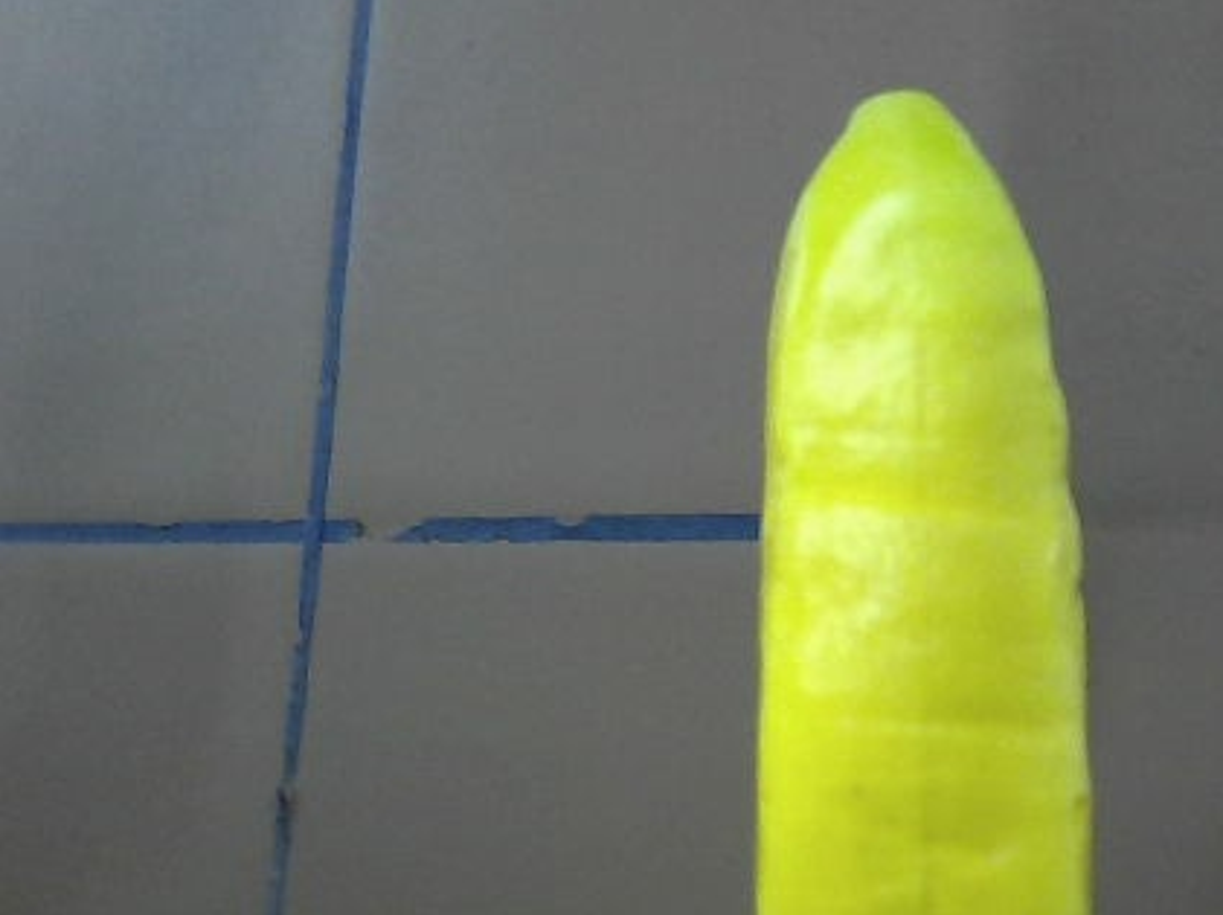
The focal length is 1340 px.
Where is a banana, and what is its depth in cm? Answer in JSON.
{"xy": [919, 753], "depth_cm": 13.5}
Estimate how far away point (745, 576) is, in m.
0.47
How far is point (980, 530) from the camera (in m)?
0.14
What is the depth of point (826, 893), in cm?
13.6
